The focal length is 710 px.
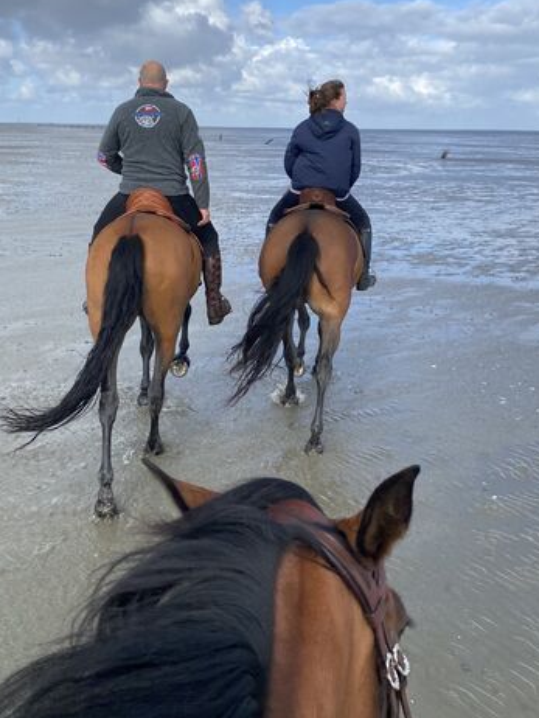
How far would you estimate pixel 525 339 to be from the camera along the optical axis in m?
8.22

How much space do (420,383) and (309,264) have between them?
1806mm

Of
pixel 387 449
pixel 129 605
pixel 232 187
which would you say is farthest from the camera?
pixel 232 187

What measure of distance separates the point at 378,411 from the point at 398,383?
70cm

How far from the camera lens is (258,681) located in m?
1.07

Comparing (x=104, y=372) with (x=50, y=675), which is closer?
(x=50, y=675)

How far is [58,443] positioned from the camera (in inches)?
208

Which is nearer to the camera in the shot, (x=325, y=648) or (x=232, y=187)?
(x=325, y=648)

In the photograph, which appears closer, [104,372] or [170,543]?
[170,543]

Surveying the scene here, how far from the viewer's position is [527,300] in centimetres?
1001

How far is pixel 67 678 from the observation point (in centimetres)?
98

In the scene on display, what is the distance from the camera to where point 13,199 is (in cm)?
1899

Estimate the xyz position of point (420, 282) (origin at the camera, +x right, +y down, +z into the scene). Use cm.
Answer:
(233, -120, 1098)

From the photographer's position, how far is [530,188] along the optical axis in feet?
90.7

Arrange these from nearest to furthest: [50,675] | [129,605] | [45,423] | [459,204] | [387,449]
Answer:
[50,675] → [129,605] → [45,423] → [387,449] → [459,204]

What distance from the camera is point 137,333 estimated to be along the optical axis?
7945 mm

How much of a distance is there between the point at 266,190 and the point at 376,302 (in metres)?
15.9

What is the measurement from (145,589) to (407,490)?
22.5 inches

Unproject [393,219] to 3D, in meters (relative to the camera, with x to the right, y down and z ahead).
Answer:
(3.16, -3.54, 17.87)

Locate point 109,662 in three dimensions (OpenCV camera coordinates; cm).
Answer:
(-22, 42, 99)

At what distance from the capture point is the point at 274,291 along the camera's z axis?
19.0 ft

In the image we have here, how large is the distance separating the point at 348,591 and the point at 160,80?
197 inches

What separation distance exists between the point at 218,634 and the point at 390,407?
5329 mm
